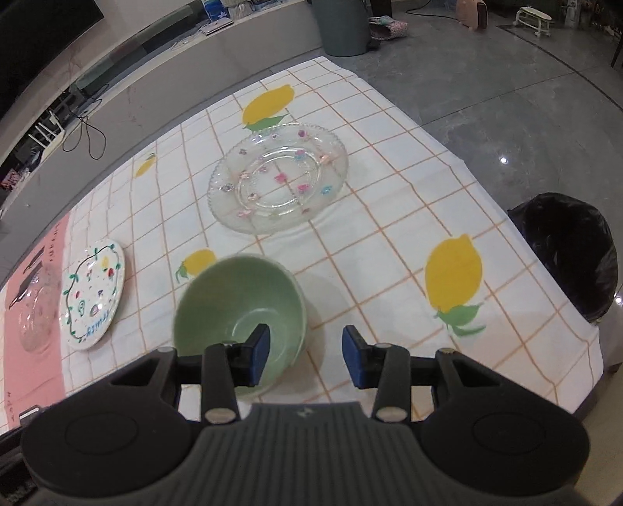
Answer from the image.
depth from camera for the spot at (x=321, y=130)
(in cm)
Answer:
The camera is 29.6 cm from the spot at (x=321, y=130).
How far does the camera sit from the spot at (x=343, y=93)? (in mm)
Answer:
Approximately 331 mm.
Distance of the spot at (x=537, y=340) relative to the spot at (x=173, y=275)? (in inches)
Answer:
approx 12.9 in
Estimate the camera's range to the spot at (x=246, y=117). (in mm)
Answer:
355 mm.
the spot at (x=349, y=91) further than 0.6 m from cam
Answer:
No
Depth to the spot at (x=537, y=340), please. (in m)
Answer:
0.164 m from the camera.
